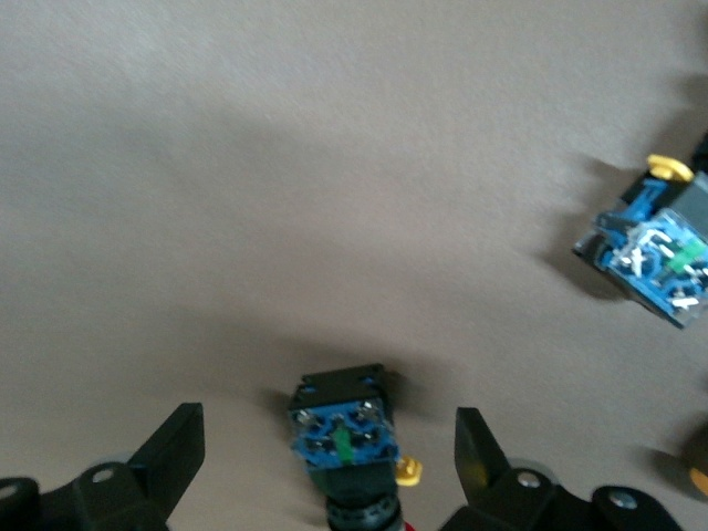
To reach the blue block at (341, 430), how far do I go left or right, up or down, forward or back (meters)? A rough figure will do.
0.00m right, 0.01m up, 0.02m back

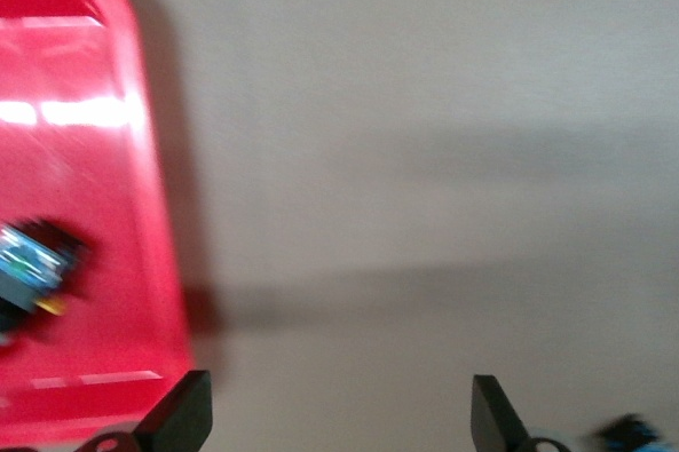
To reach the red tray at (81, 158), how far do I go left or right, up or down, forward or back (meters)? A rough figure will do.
0.16m left, 0.10m up, 0.10m forward

